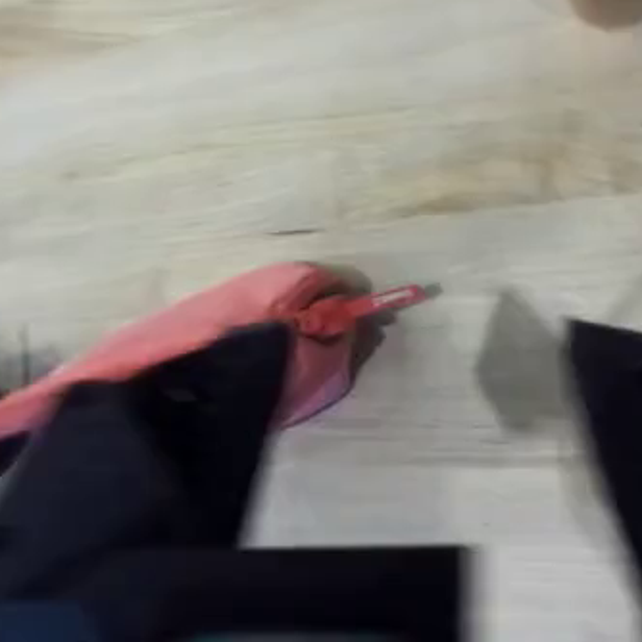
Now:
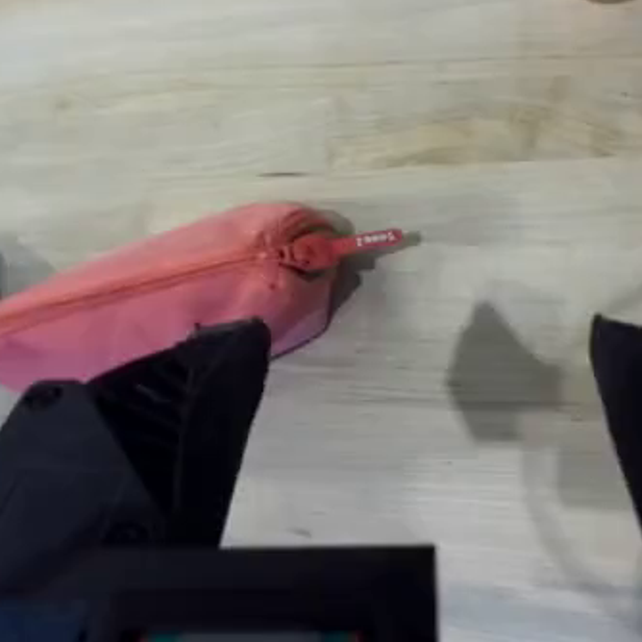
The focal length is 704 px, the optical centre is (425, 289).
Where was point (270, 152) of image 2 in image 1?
[279, 210]
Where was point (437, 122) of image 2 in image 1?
[447, 167]
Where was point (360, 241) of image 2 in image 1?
[377, 301]
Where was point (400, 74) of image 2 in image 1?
[405, 120]
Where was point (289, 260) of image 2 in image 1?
[305, 328]
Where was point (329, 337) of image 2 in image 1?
[354, 398]
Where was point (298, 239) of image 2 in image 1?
[313, 304]
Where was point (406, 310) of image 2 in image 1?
[430, 365]
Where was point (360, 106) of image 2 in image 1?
[367, 156]
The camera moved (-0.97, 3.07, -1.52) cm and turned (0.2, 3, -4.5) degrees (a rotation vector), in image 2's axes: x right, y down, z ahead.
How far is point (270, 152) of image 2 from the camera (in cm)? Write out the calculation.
Match in image 1: (279, 210)
Lens distortion: small
Corrected for the turn = (279, 210) rotated by (-0.2, -3, 4.5) degrees = (247, 199)
Shift in y = 199 - 152 = 47 px
Pixels from centre = 199 - 289 = -90 px
Depth = (focal length * move down - pixels from centre * move ahead) / shift = (704 * 3.07 - (-90) * (-1.52)) / 47 = (2161.28 - 136.8) / 47 = 2024.48 / 47 = 43.1 cm
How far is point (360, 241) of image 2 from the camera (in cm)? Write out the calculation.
Match in image 1: (377, 301)
Lens distortion: small
Corrected for the turn = (377, 301) rotated by (-0.2, -3, 4.5) degrees = (339, 298)
Shift in y = 298 - 241 = 57 px
Pixels from centre = 298 - 289 = 9 px
Depth = (focal length * move down - pixels from centre * move ahead) / shift = (704 * 3.07 - 9 * (-1.52)) / 57 = (2161.28 - (-13.68)) / 57 = 2174.96 / 57 = 38.2 cm
